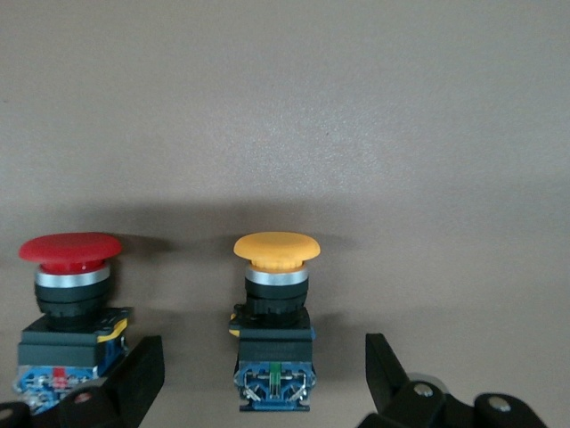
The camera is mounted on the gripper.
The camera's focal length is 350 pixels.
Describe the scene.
Two mushroom-shaped push buttons, one red and one yellow, rest on a plain grey surface. Each has a silver ring, a dark body and a blue translucent base. Black gripper fingers show at the bottom left and bottom right.
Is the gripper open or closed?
The gripper is open, with its fingers apart.
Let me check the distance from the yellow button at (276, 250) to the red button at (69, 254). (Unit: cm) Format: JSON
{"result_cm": 9}
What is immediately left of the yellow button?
The red button
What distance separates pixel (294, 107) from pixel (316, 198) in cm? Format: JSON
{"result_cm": 5}
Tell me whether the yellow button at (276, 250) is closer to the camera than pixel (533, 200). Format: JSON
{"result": true}
